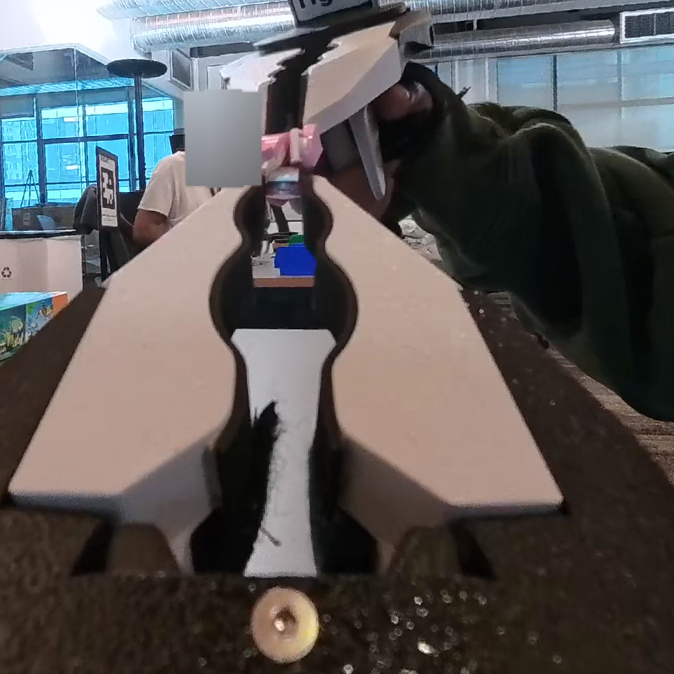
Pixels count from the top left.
Query: Can you tell me whether pixel (281, 416) or pixel (194, 236) is closer to the camera? Tell me briefly.
Result: Pixel (194, 236) is closer.
Query: Pixel (133, 208) — depth, in metres? Tell me briefly.
Result: Looks like 2.567 m.
Query: What's the camera depth reading for pixel (247, 521), in metres? Tell me briefly.
Result: I'd estimate 0.303 m.
